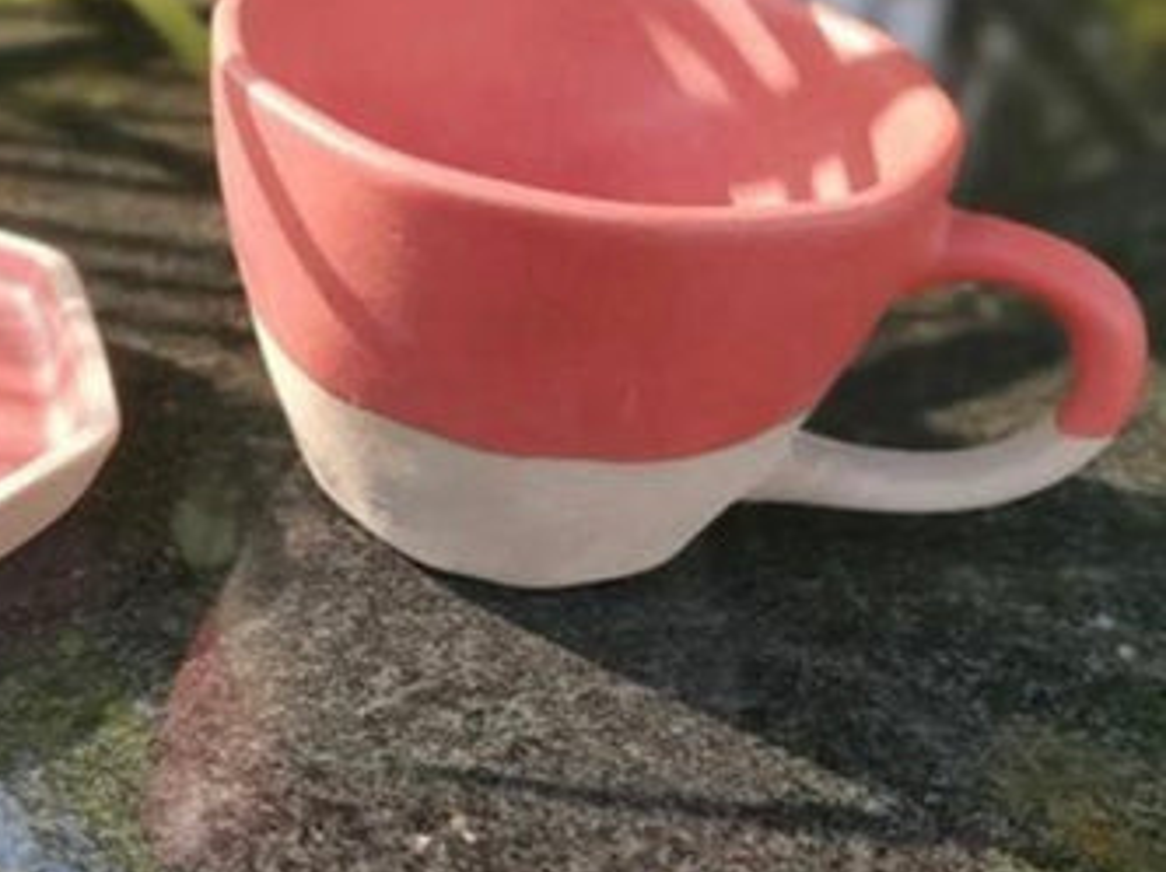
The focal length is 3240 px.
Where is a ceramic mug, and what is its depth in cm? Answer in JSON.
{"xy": [600, 246], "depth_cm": 38.5}
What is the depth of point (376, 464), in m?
0.423
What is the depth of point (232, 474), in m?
0.456
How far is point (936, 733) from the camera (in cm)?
41.2
